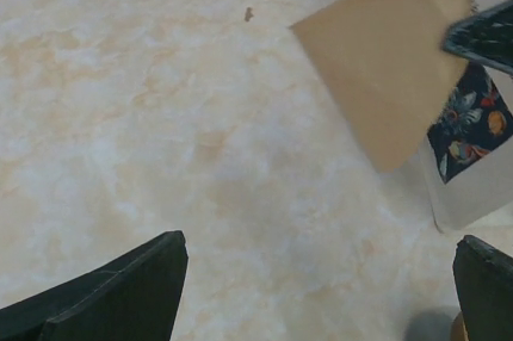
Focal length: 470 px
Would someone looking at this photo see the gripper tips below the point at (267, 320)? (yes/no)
No.
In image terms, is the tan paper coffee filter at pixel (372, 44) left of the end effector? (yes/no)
No.
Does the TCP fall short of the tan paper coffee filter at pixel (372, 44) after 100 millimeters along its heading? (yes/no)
Yes.
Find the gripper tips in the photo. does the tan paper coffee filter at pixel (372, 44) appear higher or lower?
Higher.
